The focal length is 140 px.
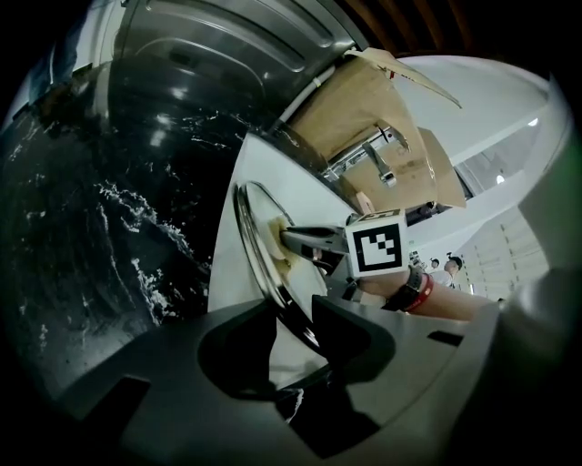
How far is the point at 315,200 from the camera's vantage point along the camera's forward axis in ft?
1.097

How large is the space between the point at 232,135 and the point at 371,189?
46.8 cm

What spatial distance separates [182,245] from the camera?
0.216 ft

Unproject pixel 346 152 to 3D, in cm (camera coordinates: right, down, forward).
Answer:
(12.9, -18.8, 28.5)

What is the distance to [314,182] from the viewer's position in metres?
0.297

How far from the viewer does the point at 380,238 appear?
13.3 centimetres

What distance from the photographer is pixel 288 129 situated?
25.3 cm

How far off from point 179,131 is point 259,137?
138mm

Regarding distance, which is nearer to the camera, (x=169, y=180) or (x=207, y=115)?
(x=169, y=180)

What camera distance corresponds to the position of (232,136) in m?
0.128

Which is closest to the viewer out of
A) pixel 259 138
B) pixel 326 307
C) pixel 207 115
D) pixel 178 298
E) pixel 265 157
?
pixel 178 298

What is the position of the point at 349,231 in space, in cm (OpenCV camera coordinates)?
(6.5, 0.0, 14.8)

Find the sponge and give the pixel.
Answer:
(275, 239)

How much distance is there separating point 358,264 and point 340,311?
0.097 metres

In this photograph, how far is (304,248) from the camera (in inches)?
8.13

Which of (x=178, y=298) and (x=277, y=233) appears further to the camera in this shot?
(x=277, y=233)

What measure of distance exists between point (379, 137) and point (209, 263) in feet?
1.172

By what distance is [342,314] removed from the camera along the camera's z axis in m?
0.066
